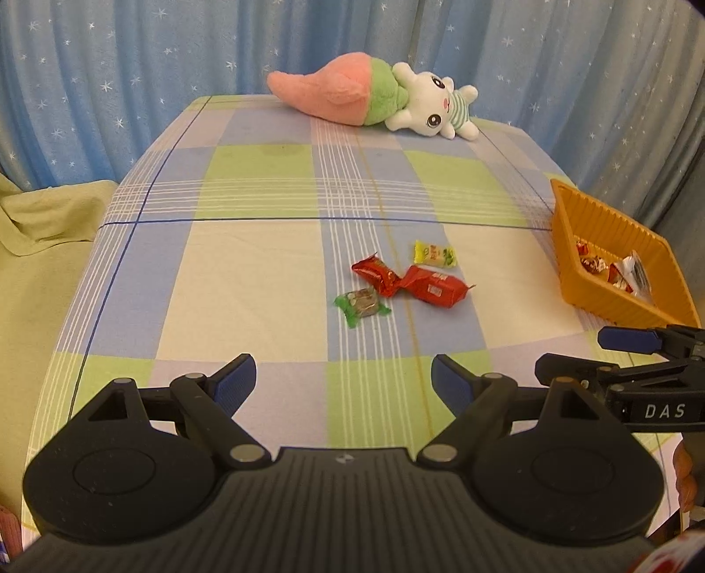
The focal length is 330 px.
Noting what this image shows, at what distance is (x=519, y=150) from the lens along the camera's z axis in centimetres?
59.3

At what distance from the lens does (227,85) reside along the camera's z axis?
639mm

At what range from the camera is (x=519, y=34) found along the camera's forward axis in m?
0.543

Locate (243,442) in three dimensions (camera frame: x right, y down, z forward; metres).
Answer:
(-0.022, 0.036, 0.064)

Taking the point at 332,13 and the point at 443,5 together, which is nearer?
the point at 443,5

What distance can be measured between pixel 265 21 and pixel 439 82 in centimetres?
40.5

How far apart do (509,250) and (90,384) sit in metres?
0.475

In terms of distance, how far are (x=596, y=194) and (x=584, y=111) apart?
477mm

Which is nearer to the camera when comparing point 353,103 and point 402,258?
point 402,258

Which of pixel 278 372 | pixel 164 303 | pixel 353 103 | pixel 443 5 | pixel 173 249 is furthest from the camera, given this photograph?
pixel 443 5

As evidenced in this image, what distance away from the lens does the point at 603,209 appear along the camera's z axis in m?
0.384

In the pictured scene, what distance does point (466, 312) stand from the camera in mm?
309

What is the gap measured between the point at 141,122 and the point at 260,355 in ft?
2.601

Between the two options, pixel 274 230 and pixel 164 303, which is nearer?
pixel 164 303

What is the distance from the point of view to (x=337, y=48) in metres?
0.652

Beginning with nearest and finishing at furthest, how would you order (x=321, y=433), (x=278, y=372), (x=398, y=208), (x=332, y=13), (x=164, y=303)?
1. (x=321, y=433)
2. (x=278, y=372)
3. (x=164, y=303)
4. (x=398, y=208)
5. (x=332, y=13)

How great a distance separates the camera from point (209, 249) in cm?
32.5

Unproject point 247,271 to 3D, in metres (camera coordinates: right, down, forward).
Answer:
(-0.094, -0.008, 0.314)

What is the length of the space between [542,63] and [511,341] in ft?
2.788

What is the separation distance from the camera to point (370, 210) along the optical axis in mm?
391

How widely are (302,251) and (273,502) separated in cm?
30.1

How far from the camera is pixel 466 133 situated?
0.563 metres

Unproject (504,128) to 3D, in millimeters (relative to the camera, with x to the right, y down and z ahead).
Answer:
(386, -364, 669)
